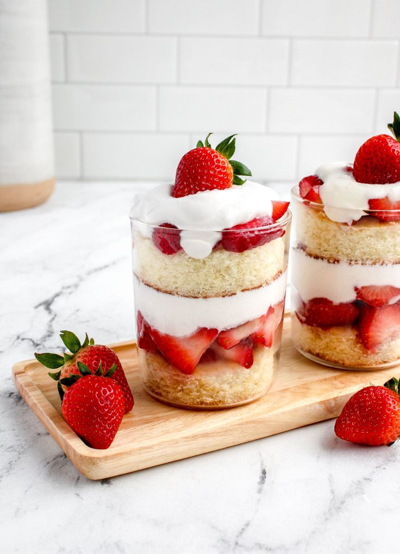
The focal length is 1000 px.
**Question:** What's the distance from my viewpoint to point column 274, row 256 in millimeters?
**Answer:** 524

**Question:** What's the distance from my viewpoint to the fresh strawberry on board at column 87, row 358 in millimeters?
**Answer:** 519

**Question:** What's the distance from my viewpoint to the white cream layer at column 204, row 308 in millimeters?
**Answer:** 509

**Question:** What's the distance from my viewpoint to the layered trifle dessert at column 208, row 281 in millimeters?
**Answer:** 505

**Question:** What's the distance from my viewpoint to the red strawberry slice at column 183, row 347 in millimeters?
**Answer:** 518

**Question:** What's the distance from my viewpoint to the glass rim at column 262, row 227 in millimeters?
**Answer:** 507

**Question:** If I'm looking through this camera, how far away is point column 249, row 392 in millimeters?
**Answer:** 534

